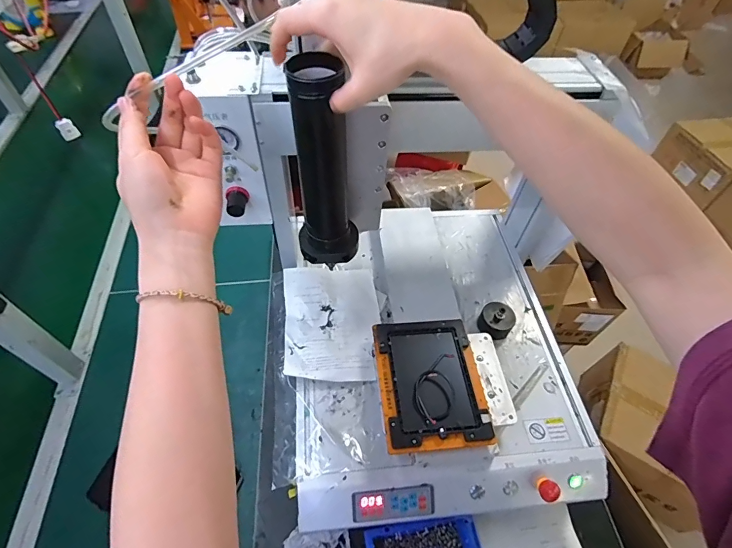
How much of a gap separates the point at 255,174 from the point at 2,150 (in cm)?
135.0

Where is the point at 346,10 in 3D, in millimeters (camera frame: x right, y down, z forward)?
(-15, -193, 287)

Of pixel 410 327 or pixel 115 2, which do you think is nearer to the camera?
pixel 410 327

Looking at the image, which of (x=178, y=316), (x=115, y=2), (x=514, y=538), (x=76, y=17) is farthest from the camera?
(x=76, y=17)

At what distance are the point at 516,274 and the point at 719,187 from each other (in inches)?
81.74

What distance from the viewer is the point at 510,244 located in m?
0.855

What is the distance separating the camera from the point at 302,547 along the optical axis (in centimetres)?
61.9

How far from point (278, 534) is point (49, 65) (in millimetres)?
2080

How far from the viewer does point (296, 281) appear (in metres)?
0.724

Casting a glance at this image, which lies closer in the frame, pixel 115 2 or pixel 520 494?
pixel 520 494

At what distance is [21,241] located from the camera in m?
1.163

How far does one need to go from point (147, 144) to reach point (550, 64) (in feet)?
1.921

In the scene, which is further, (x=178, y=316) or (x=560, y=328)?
(x=560, y=328)

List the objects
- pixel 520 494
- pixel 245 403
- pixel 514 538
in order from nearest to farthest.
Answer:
1. pixel 520 494
2. pixel 514 538
3. pixel 245 403

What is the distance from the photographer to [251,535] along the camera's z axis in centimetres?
65.7

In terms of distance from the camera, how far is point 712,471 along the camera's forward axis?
231 mm

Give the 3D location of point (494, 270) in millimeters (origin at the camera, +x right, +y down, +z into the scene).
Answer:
(266, -7, 809)

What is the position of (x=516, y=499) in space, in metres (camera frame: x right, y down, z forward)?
(0.222, 0.334, 0.577)

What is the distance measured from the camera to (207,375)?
265 millimetres

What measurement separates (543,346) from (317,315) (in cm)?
41.1

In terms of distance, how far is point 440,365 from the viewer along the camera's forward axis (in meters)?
0.605

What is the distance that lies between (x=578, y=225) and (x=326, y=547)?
23.97 inches

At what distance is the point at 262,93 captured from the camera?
509 mm
